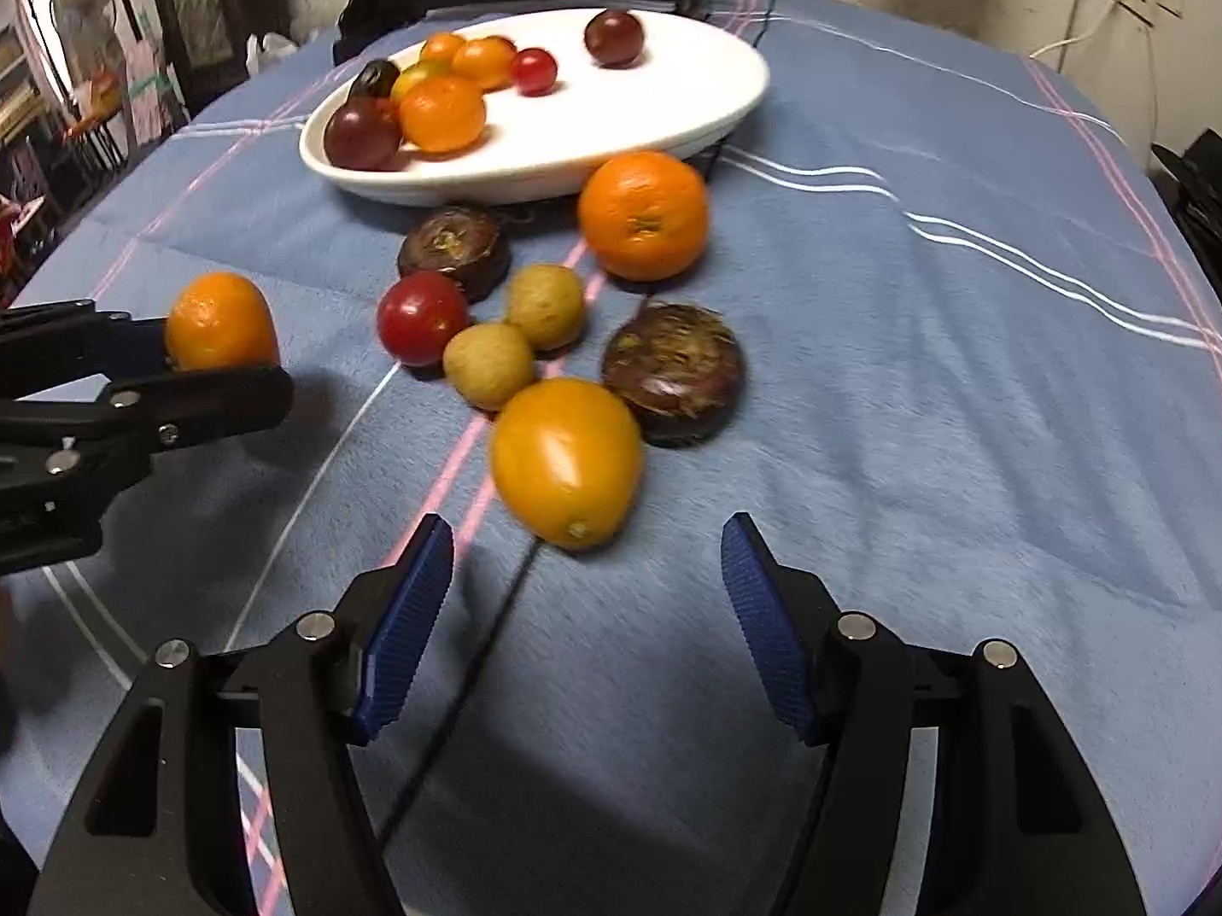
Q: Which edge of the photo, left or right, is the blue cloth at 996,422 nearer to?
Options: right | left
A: right
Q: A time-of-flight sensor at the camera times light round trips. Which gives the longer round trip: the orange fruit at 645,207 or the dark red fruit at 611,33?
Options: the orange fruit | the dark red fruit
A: the dark red fruit
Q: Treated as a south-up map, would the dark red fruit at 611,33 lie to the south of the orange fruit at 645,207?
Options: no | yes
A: yes
